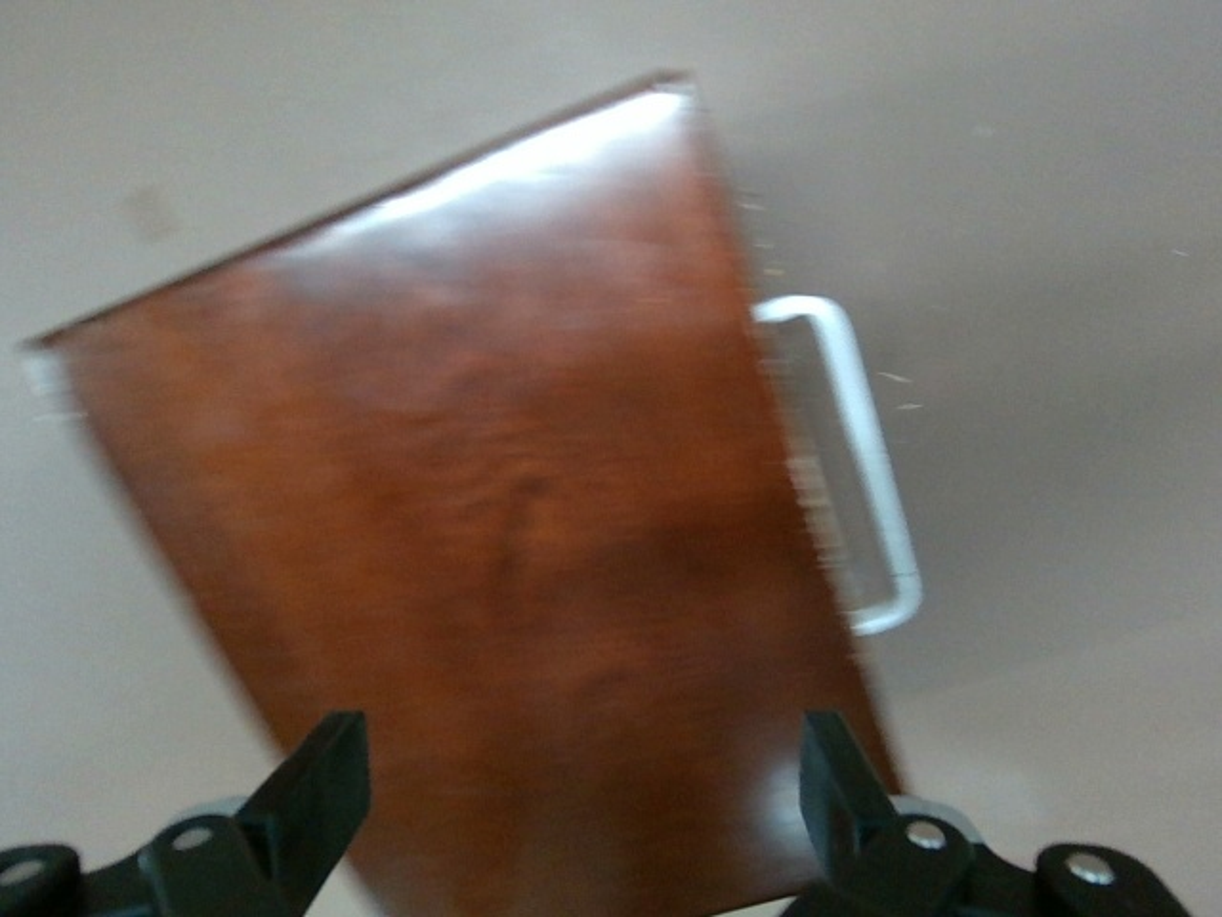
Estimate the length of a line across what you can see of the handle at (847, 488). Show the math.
Actual span ~ 24.1 cm
Opposite edges: (796, 296), (885, 629)
Span in pixels = sqrt((885 - 796)**2 + (629 - 296)**2) = 345 px
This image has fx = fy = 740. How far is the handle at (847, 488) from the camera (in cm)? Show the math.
Depth = focal length * actual span / span in pixels = 740 * 24.1 / 345 = 51.7 cm
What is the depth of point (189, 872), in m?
0.099
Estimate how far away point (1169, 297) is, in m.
0.454
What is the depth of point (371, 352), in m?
0.269
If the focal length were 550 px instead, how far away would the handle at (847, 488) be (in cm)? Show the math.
Depth = focal length * actual span / span in pixels = 550 * 24.1 / 345 = 38.4 cm
